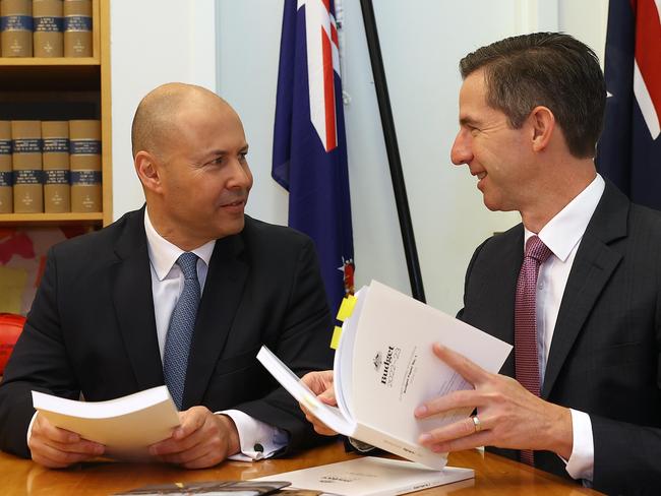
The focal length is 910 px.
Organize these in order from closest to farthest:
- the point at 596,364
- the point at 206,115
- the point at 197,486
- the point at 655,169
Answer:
the point at 197,486, the point at 596,364, the point at 206,115, the point at 655,169

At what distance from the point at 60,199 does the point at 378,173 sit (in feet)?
3.75

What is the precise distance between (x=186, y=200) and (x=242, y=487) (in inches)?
39.0

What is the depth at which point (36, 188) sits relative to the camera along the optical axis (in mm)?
3146

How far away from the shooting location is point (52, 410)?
1429mm

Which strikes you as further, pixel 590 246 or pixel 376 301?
pixel 590 246

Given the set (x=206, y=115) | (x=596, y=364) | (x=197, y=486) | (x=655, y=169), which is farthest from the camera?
(x=655, y=169)

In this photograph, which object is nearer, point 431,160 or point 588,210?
point 588,210

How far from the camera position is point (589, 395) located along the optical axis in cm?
162

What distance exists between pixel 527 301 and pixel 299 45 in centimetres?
167

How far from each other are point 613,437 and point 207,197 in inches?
41.7

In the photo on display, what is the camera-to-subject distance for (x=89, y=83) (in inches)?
135

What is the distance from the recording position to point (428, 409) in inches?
51.8

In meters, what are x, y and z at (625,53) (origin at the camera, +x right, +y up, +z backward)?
(0.98, 0.64, -2.99)

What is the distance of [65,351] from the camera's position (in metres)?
1.97

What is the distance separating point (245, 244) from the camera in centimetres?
210

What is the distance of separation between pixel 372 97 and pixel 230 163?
4.42 feet

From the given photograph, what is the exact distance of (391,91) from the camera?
11.0 ft

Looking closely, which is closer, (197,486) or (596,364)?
(197,486)

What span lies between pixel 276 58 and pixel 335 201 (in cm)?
62

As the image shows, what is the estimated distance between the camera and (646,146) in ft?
9.57

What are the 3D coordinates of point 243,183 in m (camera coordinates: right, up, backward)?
(-0.20, 0.15, -2.12)

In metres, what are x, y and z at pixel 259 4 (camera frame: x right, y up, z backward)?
(-0.26, 0.89, -3.31)
